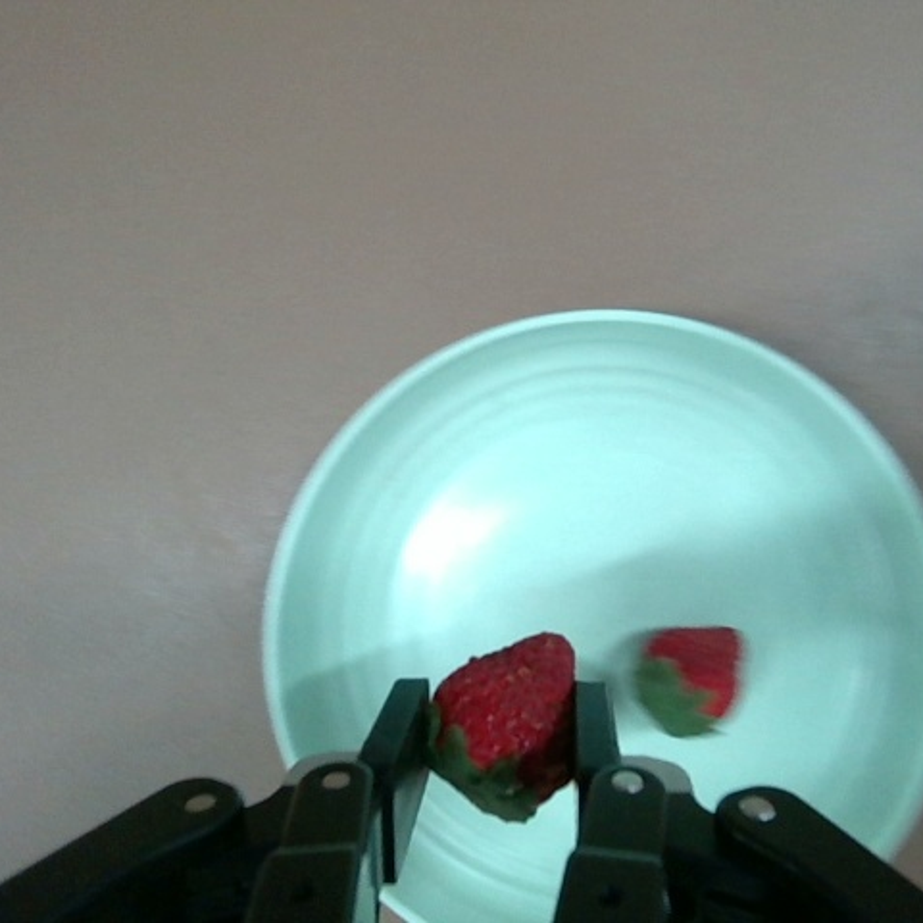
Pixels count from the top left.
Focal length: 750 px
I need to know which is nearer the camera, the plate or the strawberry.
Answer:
the strawberry
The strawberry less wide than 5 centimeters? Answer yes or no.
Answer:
yes
